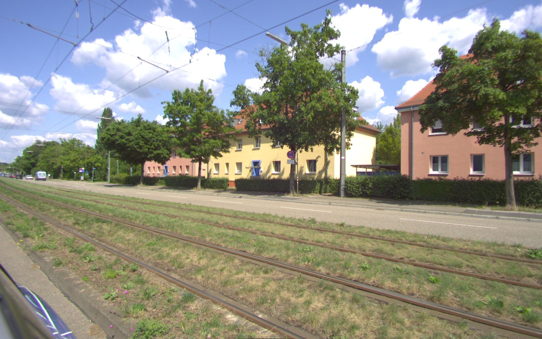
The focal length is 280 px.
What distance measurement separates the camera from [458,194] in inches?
637

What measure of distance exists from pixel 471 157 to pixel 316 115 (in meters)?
10.9

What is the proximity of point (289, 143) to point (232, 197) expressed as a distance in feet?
21.7

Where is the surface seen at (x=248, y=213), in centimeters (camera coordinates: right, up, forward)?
(-79, -189, 1215)

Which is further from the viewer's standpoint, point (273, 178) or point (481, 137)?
point (273, 178)

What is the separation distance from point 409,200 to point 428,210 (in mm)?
3479

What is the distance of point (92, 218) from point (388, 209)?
13.6 m

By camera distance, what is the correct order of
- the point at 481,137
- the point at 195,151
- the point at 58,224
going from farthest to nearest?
the point at 195,151 → the point at 481,137 → the point at 58,224

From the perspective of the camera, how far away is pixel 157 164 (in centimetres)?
4667

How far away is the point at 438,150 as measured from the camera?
20.4m

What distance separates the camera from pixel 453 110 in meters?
14.7

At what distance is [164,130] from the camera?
30.3 metres

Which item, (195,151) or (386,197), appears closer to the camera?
(386,197)

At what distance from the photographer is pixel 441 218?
39.7ft

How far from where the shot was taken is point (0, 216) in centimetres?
954

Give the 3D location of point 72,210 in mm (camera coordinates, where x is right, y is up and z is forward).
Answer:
(-8271, -1746, 12003)

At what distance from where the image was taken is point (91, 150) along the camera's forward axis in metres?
78.7

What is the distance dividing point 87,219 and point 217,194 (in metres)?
19.4

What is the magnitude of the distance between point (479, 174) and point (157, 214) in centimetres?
2038

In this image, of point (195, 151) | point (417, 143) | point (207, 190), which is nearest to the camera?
point (417, 143)

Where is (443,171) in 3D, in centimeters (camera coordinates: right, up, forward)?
(1292, -17, 2059)

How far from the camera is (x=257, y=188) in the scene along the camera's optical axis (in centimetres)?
2702

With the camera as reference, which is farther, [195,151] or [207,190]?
[207,190]
